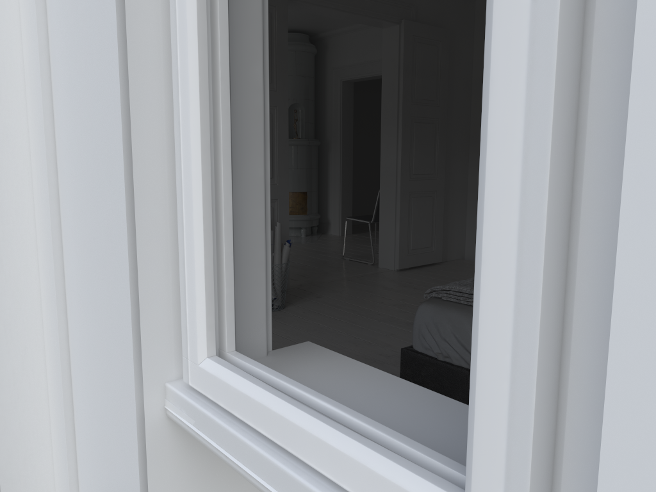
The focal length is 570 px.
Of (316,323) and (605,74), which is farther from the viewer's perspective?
(316,323)

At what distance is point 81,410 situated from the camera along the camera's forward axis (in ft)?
5.12

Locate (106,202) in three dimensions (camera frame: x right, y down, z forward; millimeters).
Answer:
(-487, -92, 1251)

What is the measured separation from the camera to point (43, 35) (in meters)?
1.46

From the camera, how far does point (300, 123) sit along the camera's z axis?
779 cm

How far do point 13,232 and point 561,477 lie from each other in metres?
1.65

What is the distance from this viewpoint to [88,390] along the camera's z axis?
150cm

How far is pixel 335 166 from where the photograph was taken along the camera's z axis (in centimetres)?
799

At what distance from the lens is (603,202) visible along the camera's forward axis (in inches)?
12.3

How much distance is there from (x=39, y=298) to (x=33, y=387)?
27 centimetres

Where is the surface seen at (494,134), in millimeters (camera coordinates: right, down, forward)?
(98, -64, 334)

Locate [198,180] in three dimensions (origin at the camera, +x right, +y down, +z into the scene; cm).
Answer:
(-14, -7, 63)

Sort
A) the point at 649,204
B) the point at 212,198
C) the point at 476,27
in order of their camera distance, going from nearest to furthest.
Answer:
1. the point at 649,204
2. the point at 212,198
3. the point at 476,27

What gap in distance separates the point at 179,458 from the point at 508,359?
55 centimetres

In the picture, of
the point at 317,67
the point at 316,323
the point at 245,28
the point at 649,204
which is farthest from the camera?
the point at 317,67

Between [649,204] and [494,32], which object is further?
[494,32]

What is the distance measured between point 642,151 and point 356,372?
0.55m

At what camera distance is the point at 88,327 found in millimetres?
1438

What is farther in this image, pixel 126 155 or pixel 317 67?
pixel 317 67

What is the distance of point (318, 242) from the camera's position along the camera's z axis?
7433 mm

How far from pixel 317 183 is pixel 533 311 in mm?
7762

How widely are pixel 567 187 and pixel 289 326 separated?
349 centimetres

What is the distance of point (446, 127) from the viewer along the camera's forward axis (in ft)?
18.8
